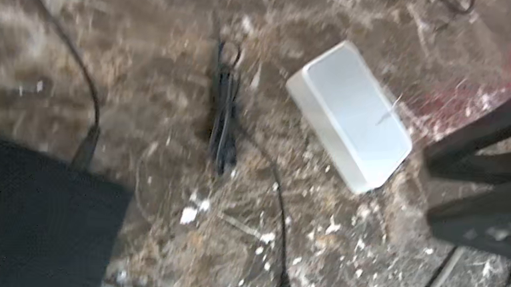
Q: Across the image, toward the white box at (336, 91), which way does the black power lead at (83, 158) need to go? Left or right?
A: Right.
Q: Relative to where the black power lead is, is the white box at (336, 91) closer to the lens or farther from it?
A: Farther.
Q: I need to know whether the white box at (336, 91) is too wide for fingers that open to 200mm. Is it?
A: No.
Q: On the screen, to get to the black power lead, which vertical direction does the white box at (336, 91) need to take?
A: Down.
